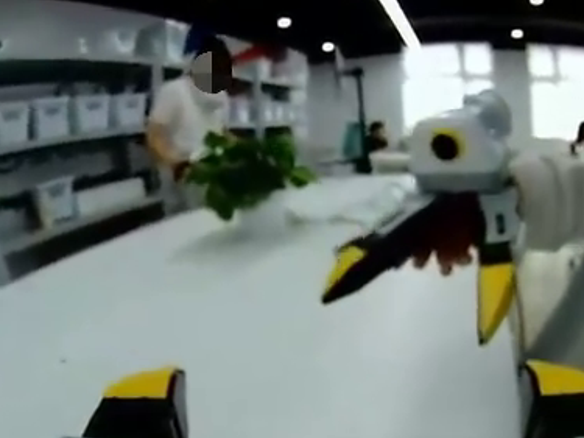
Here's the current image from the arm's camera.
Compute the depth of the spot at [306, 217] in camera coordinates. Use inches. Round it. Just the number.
43
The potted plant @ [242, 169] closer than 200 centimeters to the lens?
yes
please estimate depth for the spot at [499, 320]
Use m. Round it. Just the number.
0.19
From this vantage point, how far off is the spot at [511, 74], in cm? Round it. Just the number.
389
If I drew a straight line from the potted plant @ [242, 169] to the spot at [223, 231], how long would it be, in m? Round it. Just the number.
0.28
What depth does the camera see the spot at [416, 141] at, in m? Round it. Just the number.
0.24
